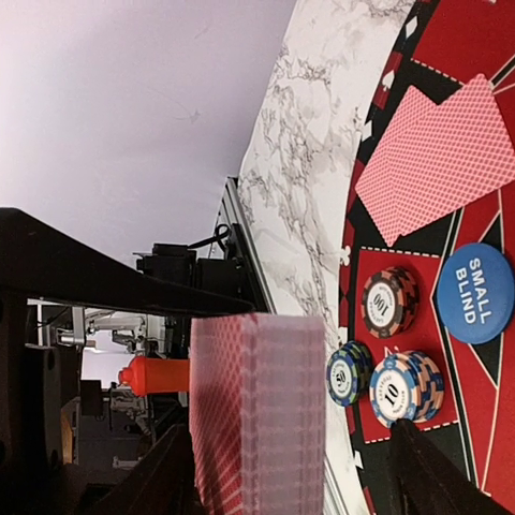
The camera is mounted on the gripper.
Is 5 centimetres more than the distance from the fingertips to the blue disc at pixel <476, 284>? no
